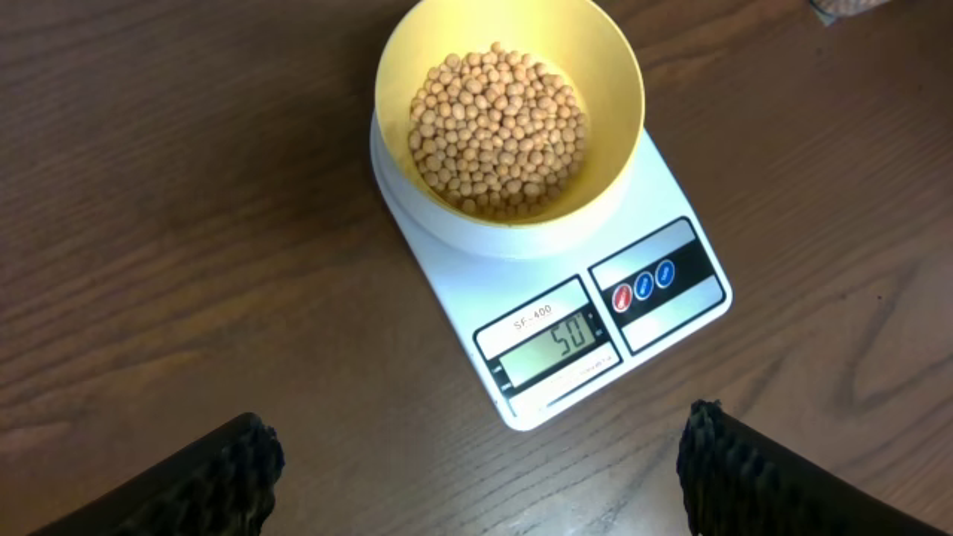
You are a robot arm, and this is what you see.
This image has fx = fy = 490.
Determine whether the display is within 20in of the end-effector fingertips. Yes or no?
Yes.
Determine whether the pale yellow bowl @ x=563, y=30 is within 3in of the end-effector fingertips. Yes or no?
No.
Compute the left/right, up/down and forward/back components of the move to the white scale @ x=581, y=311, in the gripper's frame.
2.2in right, 2.5in down, 6.2in forward.
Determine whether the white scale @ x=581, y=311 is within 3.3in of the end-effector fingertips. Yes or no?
No.
